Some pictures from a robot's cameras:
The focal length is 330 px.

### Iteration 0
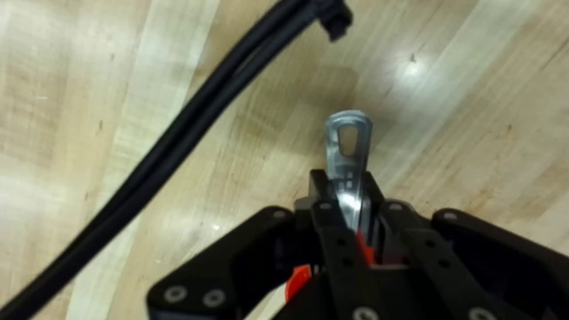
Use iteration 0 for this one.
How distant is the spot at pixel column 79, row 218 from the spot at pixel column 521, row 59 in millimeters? 260 mm.
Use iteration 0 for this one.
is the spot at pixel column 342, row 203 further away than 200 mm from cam No.

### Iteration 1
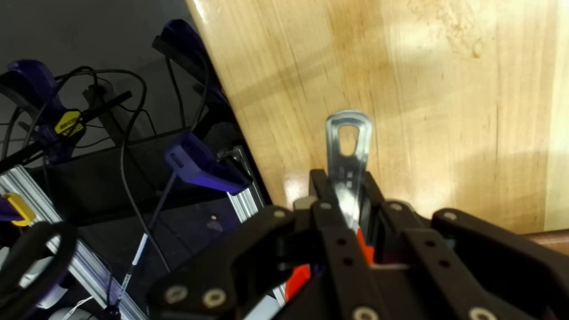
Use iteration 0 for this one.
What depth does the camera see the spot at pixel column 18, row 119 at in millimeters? 164 mm.
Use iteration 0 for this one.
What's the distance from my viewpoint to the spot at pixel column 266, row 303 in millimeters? 246 mm.
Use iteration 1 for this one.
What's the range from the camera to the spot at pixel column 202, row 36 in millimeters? 195 mm.
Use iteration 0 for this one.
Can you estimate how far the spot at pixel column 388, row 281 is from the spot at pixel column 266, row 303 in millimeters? 178 mm.
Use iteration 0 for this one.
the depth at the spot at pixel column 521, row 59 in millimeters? 165 mm.
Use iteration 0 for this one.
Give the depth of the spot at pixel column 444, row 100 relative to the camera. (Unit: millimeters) 174 mm.
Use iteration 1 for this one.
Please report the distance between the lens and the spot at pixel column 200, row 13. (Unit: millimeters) 188 mm.
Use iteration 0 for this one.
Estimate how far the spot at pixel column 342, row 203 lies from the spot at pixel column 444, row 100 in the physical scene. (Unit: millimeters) 81 mm.
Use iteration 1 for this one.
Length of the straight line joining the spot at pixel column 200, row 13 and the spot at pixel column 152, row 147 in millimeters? 219 mm.
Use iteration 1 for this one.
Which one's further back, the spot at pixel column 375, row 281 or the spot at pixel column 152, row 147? The spot at pixel column 152, row 147.
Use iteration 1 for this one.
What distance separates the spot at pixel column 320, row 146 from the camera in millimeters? 220 mm.
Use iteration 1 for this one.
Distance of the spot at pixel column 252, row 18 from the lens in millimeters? 185 mm.
